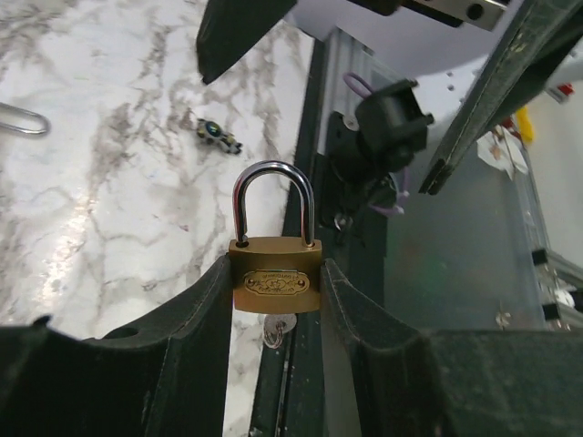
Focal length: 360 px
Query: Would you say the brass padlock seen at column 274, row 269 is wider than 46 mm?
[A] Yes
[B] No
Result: B
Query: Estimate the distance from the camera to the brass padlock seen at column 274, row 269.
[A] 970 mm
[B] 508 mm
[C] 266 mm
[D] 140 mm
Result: D
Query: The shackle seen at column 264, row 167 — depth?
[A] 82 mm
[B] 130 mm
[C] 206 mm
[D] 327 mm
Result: B
